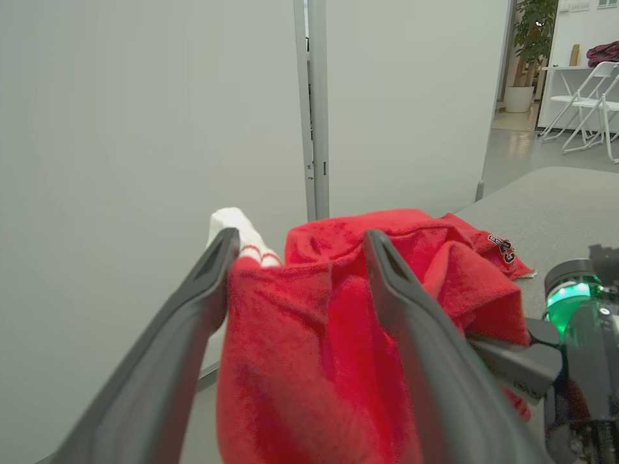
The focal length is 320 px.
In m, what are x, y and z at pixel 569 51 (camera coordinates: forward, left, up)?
(3.121, -2.623, 1.818)

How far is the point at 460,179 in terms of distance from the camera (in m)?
1.33

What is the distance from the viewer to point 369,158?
3.031ft

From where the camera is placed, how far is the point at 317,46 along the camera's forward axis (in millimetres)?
699

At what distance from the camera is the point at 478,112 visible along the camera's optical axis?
126.5 centimetres

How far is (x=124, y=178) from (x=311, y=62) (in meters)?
0.48

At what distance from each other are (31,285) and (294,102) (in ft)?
2.00

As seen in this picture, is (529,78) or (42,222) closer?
(42,222)

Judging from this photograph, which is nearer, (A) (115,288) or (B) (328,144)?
(A) (115,288)

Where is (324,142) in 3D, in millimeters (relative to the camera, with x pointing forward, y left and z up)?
(798, -38, 228)

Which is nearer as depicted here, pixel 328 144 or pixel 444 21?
pixel 328 144

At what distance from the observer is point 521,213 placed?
0.79m

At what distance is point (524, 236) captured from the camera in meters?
0.68

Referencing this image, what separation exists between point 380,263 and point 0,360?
2.217 ft

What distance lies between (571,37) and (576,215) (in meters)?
3.58

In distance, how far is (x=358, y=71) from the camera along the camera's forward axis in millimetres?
797

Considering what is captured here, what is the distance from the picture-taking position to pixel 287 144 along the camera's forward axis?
72.6 centimetres
